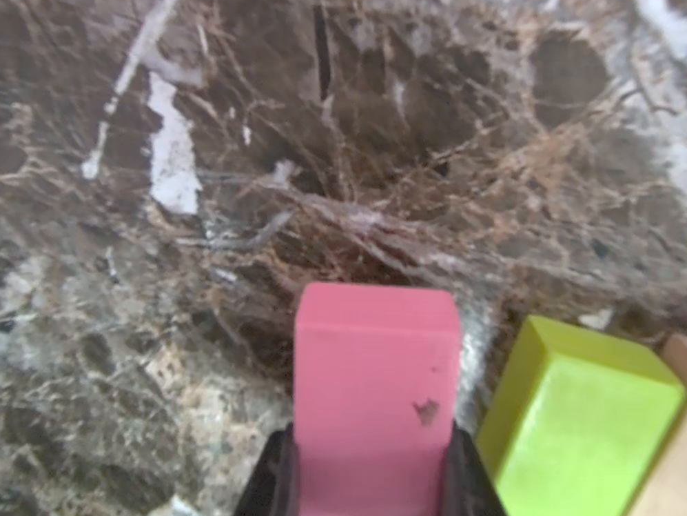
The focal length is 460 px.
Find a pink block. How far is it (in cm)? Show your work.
Pixel: (377, 368)
Edges: (295, 440), (445, 448)
Span in the image = √((445 - 295)² + (448 - 440)²) = 150 px
Real span ≈ 2.8 cm
Depth = focal length · real span / span in the image = 460 · 2.8 / 150 = 8.6 cm
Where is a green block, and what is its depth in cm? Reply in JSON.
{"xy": [588, 397], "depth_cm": 9.4}
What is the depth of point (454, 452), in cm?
8.5
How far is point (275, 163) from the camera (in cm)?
9.8
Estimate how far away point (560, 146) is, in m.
0.096
